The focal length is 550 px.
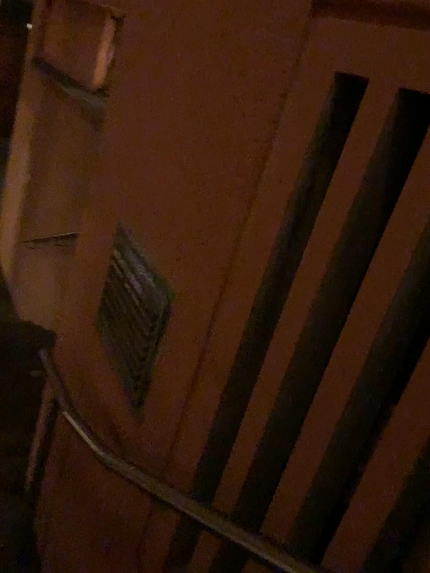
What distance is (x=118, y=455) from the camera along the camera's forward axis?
1550 millimetres

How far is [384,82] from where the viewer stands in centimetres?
81

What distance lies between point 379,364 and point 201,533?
0.66 metres

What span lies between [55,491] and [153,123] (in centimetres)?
146

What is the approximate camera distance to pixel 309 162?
3.14 feet

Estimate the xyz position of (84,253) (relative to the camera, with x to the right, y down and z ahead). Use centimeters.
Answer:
(-49, -12, 205)

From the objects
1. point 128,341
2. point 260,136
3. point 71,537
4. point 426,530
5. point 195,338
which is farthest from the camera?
point 71,537

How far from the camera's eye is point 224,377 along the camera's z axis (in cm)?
112

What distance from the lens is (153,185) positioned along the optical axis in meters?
1.51

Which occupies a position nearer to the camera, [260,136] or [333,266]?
[333,266]

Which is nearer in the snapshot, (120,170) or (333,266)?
(333,266)

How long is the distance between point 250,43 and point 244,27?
0.05m

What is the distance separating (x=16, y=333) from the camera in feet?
12.4

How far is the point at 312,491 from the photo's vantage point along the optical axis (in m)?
0.96

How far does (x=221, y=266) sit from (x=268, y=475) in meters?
0.43

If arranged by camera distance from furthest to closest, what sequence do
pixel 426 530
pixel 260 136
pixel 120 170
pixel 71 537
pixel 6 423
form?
1. pixel 6 423
2. pixel 71 537
3. pixel 120 170
4. pixel 260 136
5. pixel 426 530

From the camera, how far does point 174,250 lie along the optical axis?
132 cm

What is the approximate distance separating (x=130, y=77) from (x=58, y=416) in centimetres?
138

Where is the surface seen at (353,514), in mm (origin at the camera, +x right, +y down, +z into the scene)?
(215, 354, 871)

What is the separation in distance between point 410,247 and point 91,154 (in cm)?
383

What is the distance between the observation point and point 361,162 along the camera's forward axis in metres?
0.85

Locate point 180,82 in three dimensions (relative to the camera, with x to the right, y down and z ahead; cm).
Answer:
(-9, -53, 141)

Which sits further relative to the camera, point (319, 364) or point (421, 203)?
point (319, 364)
